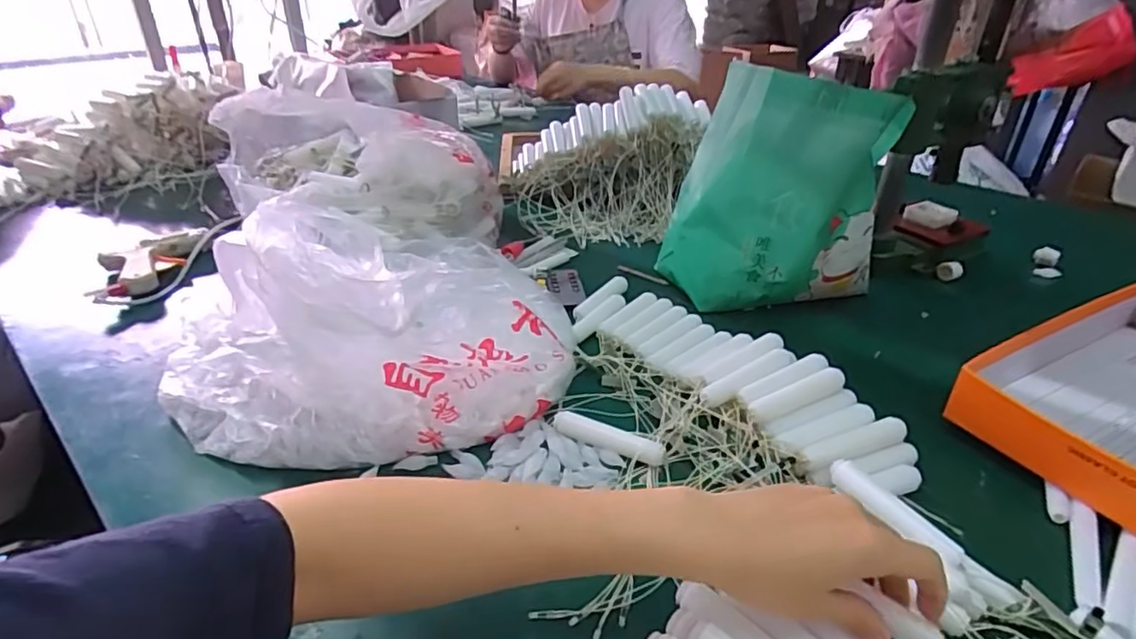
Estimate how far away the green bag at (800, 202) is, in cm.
63.4
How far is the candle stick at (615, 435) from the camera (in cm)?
48.8
